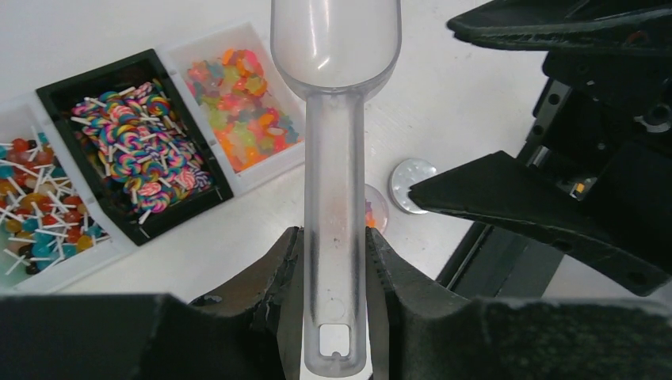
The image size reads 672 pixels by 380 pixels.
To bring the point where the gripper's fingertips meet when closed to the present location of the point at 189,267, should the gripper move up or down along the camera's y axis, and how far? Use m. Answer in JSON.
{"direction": "down", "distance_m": 0.073}

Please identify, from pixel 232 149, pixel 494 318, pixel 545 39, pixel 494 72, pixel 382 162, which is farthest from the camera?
pixel 494 72

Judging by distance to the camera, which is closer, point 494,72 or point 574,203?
point 574,203

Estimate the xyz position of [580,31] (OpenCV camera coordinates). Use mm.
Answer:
(82, -56, 116)

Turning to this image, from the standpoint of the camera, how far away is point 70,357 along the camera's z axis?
0.03 m

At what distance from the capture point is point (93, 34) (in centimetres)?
43.4

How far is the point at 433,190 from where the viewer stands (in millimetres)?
184

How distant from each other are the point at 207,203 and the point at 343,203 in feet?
1.03

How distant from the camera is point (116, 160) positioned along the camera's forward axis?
0.39 metres

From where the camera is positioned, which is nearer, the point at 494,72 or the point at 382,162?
the point at 382,162

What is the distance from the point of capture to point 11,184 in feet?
1.21

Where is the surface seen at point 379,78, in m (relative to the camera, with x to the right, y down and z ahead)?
(0.016, -0.048, 0.144)

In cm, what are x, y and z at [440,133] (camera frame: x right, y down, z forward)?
(15.6, -9.4, 53.9)

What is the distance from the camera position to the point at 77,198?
37.7 centimetres

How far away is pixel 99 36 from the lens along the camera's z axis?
43.5 centimetres

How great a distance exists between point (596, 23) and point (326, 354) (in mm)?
150

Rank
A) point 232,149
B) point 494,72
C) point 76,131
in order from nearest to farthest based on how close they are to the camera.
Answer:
point 76,131 → point 232,149 → point 494,72

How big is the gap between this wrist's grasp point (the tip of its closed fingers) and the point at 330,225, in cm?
1.7

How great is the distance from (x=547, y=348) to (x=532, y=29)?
0.400ft

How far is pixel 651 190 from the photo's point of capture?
156 mm

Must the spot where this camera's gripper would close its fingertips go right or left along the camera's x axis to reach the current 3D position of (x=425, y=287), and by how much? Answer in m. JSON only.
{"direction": "right", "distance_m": 0.022}

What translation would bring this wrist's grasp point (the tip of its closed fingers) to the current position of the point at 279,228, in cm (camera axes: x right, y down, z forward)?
(-8.0, 2.8, 30.7)

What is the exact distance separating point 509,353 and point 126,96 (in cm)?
46.2

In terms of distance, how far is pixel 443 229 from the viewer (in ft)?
1.69

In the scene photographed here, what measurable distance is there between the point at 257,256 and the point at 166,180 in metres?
0.14

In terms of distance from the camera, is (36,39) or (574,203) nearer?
(574,203)

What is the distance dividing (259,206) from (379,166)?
0.18 metres
